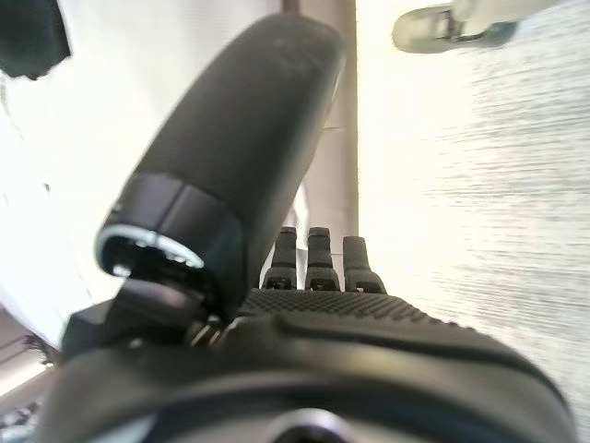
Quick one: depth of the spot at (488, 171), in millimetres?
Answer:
494mm.
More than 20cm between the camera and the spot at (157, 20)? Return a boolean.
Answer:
True
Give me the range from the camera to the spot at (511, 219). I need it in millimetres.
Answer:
493mm.
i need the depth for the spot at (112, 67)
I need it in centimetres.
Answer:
35.8cm.
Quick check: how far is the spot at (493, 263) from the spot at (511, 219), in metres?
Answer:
0.091m.
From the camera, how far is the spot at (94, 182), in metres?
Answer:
0.445m.
